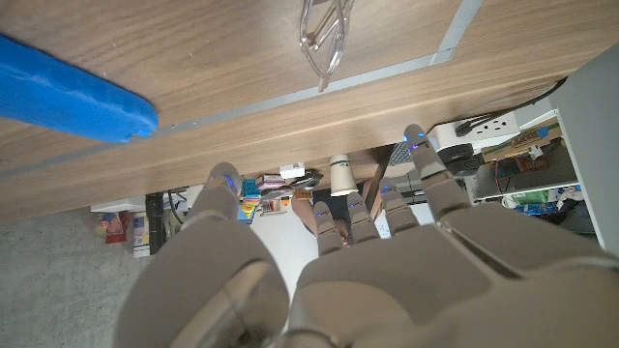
What's the range from the camera to the point at (107, 67) (mm)?
188 mm.
Quick one: depth of the point at (293, 77) (mm)?
The depth is 236 mm.
For this image, determine the depth of the point at (60, 40). I need it in mm.
I'd estimate 160 mm.
Which one is deeper in the image, the point at (73, 22) or the point at (58, 217)?
The point at (58, 217), it's more distant.
How far from the camera would you say the point at (102, 119) is (mm)?
I'd estimate 214 mm.
